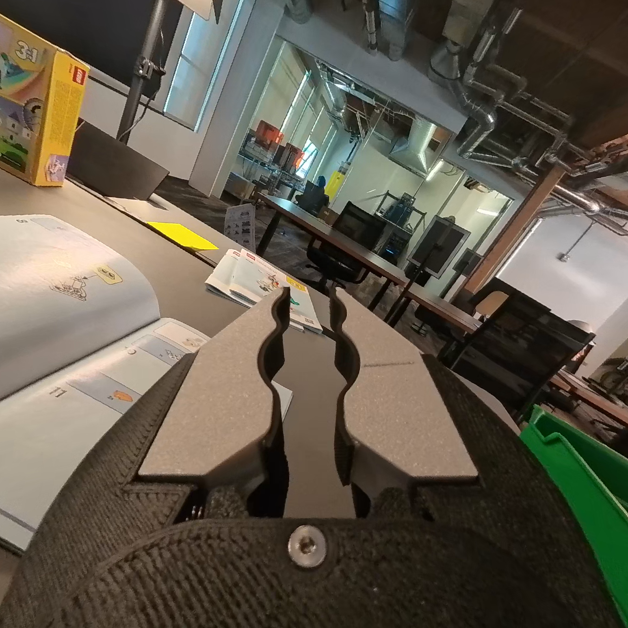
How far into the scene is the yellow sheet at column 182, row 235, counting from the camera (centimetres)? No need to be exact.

roughly 48 cm

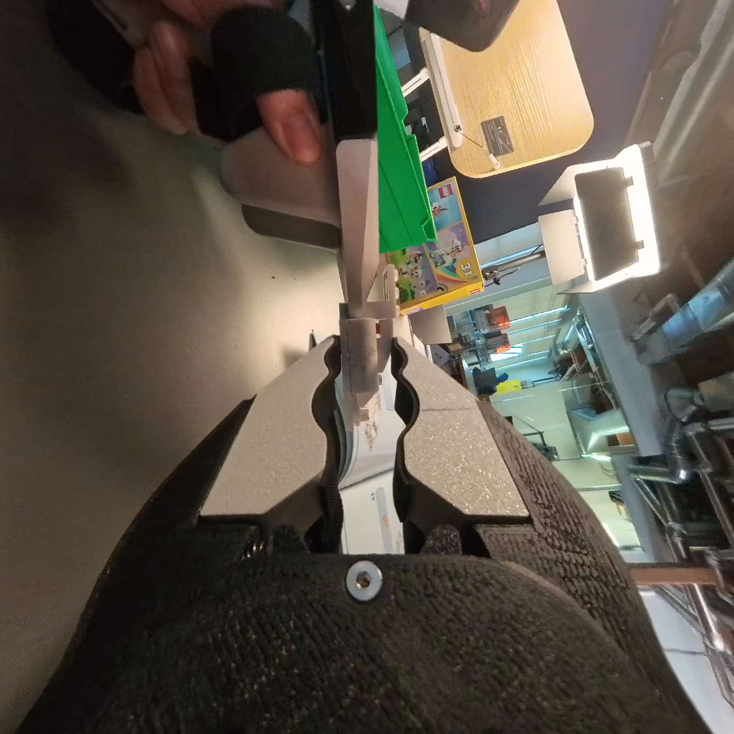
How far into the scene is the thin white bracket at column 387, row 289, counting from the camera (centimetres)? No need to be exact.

roughly 15 cm

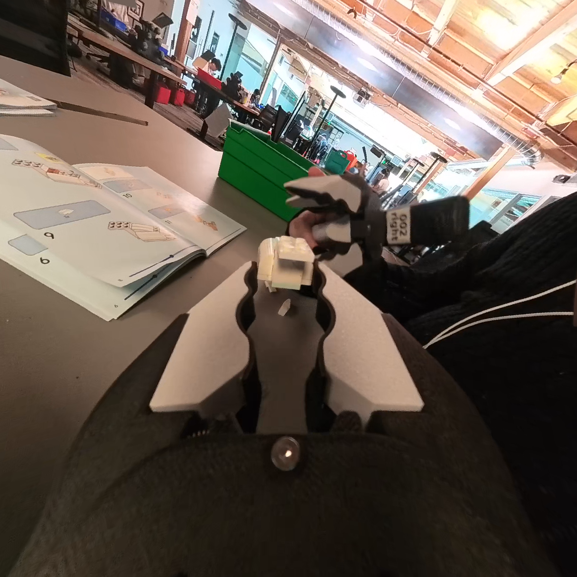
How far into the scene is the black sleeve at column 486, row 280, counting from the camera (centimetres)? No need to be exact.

roughly 28 cm

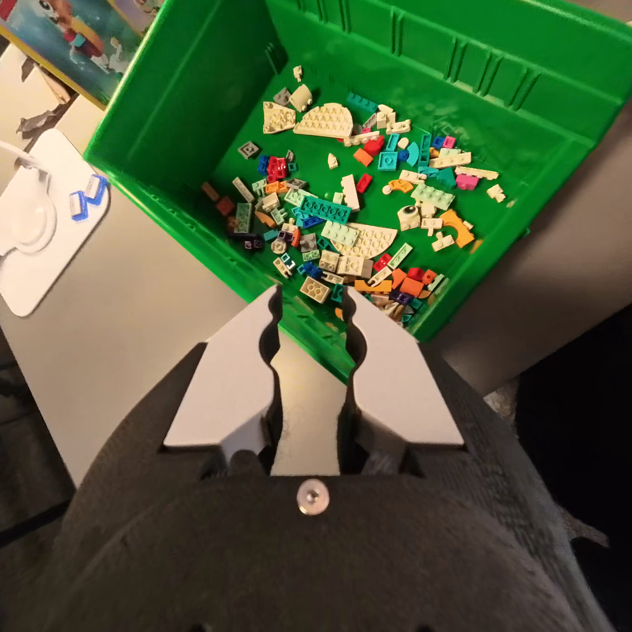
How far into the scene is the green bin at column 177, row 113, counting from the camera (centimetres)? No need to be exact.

roughly 23 cm

